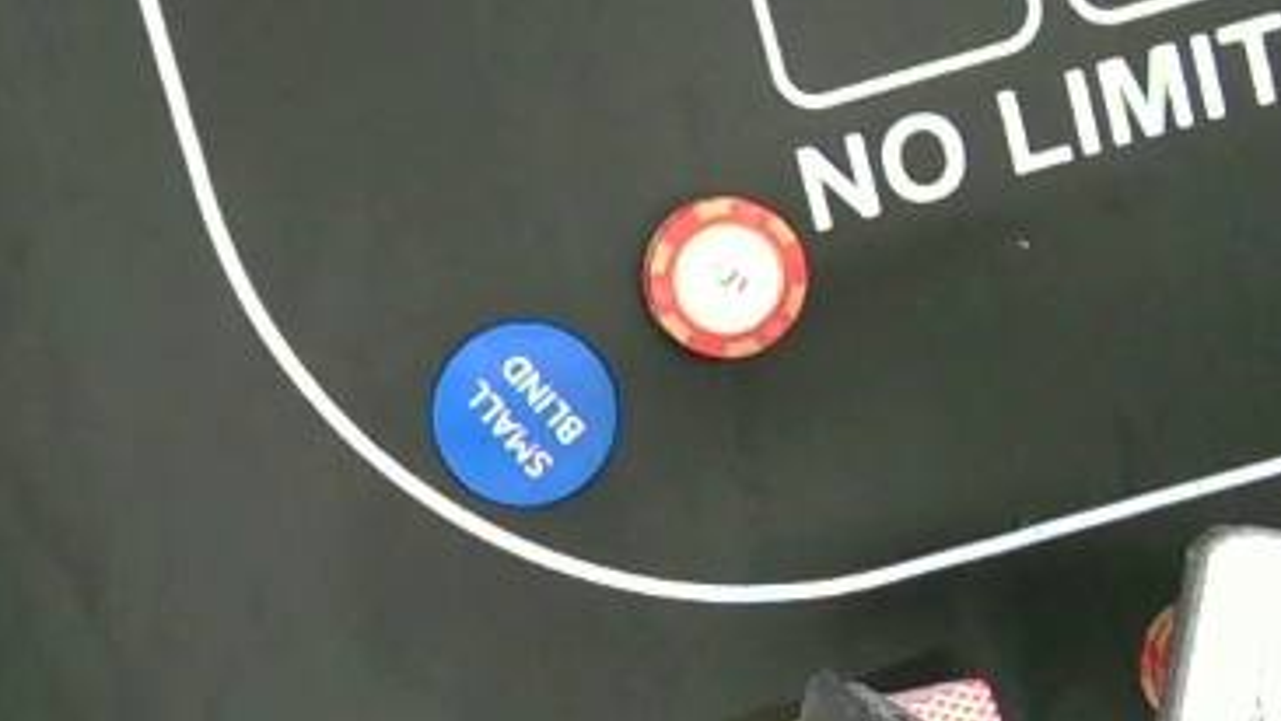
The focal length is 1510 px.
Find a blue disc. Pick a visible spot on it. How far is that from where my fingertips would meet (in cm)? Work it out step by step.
Where the fingertips would meet: at (355, 705), depth: about 14.8 cm
Blue disc: at (519, 393), depth: about 39.7 cm
Ahead = object depth - fingertip depth = 39.7 - 14.8 = 24.9 cm
Right of the fingertips: about 3.0 cm
Down from the fingertips: about -4.1 cm
Distance = sqrt(ahead^2 + right^2 + down^2) = sqrt(24.9^2 + 3.0^2 + (-4.1)^2) = 25.4 cm
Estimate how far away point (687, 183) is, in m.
0.395
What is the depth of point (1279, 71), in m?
0.389
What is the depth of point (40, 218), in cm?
39.9
